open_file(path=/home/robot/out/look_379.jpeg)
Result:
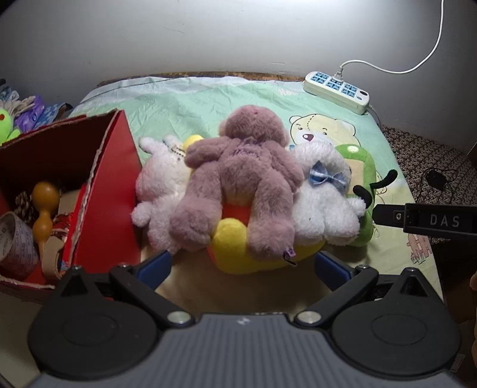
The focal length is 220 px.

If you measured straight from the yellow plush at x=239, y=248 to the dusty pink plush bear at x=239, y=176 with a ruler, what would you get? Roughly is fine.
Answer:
0.06 metres
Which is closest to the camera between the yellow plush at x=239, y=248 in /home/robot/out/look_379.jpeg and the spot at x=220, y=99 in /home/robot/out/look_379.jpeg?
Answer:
the yellow plush at x=239, y=248 in /home/robot/out/look_379.jpeg
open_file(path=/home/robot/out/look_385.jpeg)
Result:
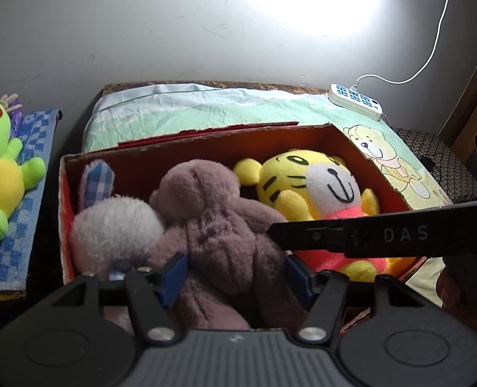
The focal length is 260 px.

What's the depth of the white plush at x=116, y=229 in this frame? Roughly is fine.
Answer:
0.14 metres
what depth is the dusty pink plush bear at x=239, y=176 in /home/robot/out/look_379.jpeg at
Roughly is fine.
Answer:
0.17 metres
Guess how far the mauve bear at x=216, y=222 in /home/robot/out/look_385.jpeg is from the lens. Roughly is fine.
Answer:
0.17 metres
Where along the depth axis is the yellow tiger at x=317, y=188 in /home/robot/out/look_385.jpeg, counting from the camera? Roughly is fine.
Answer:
0.21 metres
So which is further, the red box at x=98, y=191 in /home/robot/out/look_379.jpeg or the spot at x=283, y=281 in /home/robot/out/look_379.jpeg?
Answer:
the spot at x=283, y=281 in /home/robot/out/look_379.jpeg
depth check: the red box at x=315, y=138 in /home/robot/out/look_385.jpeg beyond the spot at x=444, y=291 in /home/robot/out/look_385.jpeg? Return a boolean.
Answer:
true
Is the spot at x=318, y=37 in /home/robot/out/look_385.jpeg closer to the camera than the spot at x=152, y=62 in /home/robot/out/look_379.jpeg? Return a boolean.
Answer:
false
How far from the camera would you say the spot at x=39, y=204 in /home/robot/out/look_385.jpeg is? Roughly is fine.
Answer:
0.29 metres
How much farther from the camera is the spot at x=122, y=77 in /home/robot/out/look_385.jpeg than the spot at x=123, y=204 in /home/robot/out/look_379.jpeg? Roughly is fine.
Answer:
0.33 metres
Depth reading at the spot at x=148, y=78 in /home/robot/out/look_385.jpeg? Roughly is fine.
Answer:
0.56 metres
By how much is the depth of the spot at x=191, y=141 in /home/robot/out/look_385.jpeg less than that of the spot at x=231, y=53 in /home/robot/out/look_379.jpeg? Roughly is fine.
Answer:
0.29 metres
